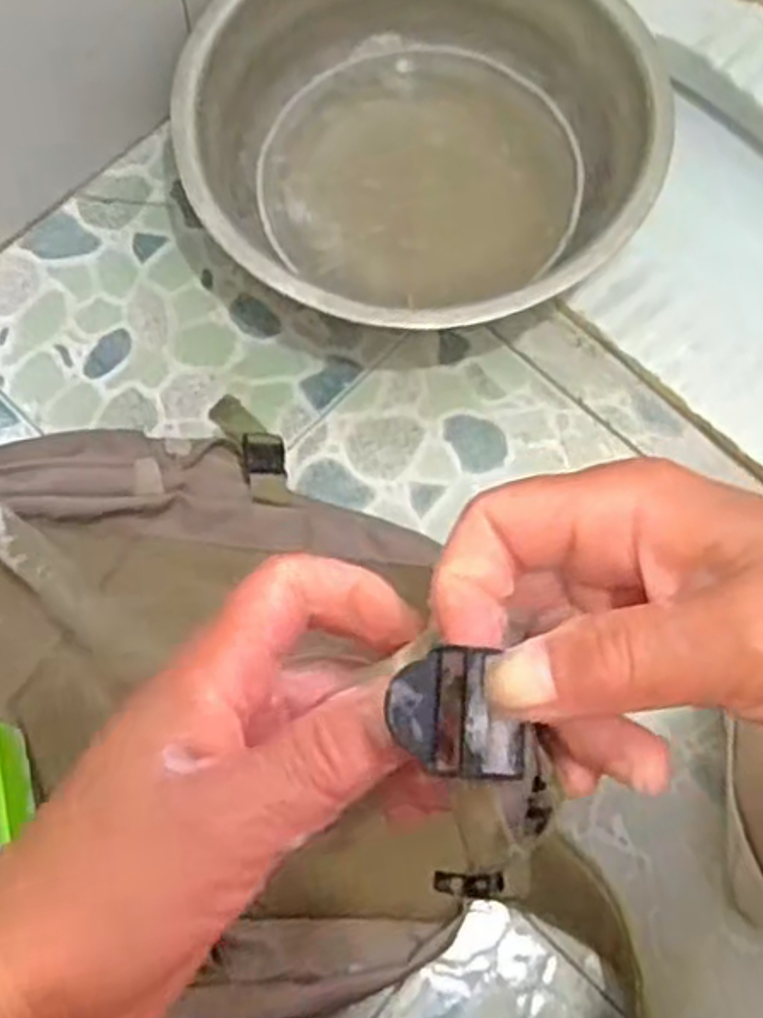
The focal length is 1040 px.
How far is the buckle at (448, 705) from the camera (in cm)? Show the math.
Endpoints: (386, 725), (526, 726)
Actual size ≈ 3.1 cm
Apparent size = √((526 - 386)² + (726 - 725)²) = 140 px
Distance = focal length · actual size / apparent size = 1040 · 3.1 / 140 = 23.0 cm
